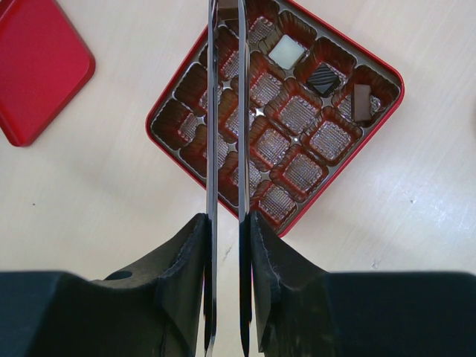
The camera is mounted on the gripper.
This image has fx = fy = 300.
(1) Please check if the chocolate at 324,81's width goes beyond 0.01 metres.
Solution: Yes
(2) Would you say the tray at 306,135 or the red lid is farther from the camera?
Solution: The red lid
